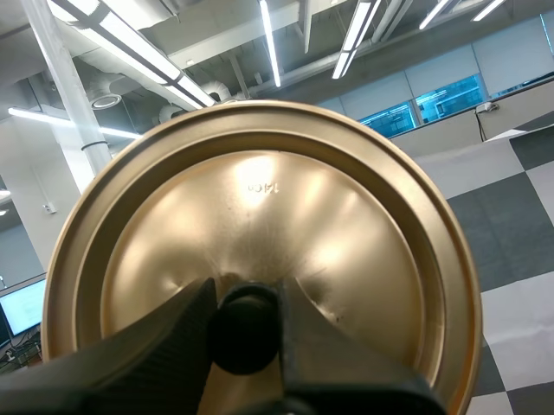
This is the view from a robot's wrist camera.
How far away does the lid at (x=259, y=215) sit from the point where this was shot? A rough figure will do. about 6 in
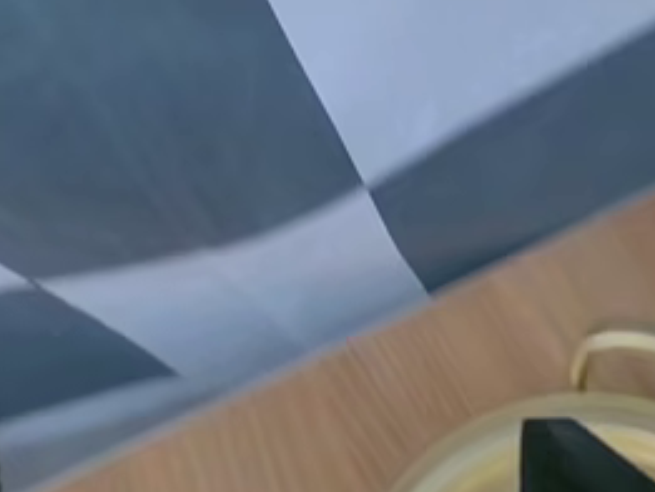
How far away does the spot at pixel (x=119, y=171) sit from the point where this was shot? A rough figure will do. about 15 in
